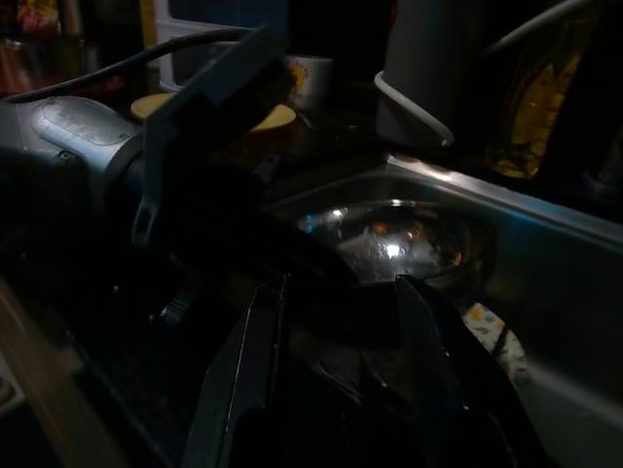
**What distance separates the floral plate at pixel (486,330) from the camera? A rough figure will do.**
18 inches

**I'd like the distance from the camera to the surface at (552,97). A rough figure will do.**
17 inches

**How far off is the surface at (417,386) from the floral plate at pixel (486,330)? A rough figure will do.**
17 inches

